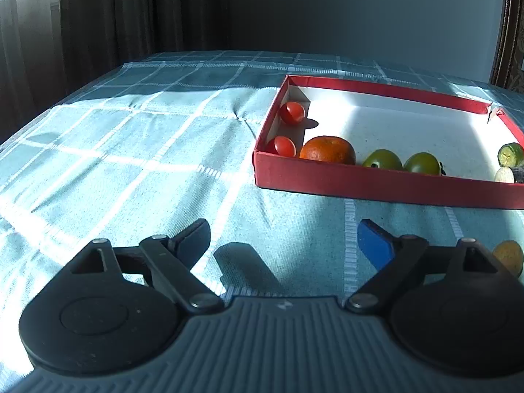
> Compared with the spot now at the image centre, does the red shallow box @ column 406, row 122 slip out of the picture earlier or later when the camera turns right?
later
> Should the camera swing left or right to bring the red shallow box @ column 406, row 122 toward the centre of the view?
right
